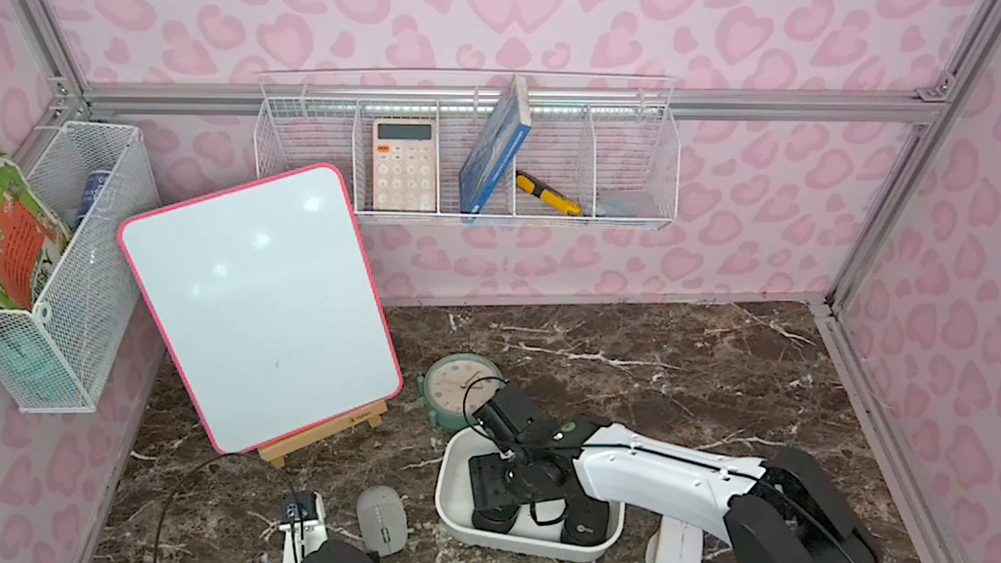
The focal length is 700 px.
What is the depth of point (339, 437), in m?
1.05
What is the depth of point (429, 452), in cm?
103.8
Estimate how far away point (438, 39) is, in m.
0.93
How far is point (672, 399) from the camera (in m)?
1.10
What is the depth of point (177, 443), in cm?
105.6
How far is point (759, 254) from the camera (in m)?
1.21
